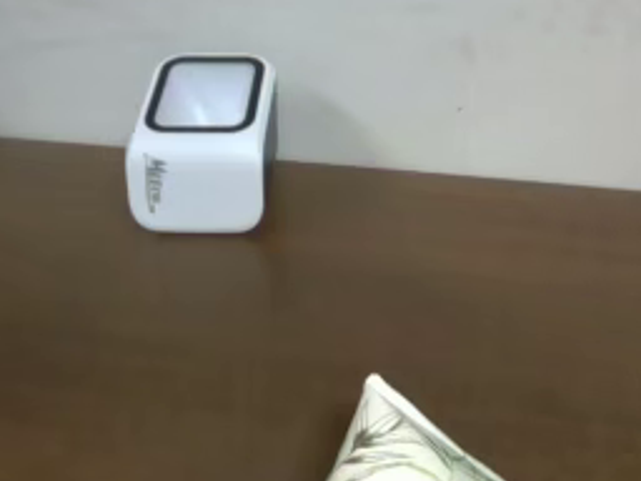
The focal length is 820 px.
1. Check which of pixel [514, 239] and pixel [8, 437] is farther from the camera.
pixel [514, 239]
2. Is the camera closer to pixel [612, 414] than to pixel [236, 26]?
Yes.
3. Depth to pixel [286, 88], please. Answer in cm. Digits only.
64
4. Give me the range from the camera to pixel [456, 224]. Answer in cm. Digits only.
56
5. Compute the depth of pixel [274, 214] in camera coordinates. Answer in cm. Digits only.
58
